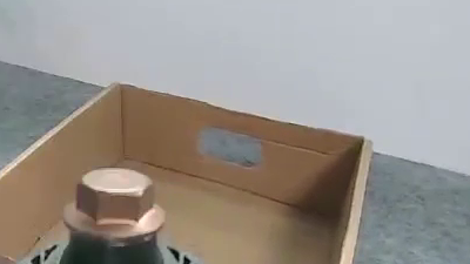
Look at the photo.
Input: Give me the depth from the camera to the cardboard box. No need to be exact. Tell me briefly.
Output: Estimated at 39 centimeters.
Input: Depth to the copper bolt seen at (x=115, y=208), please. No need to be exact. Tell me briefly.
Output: 10 centimeters, roughly.
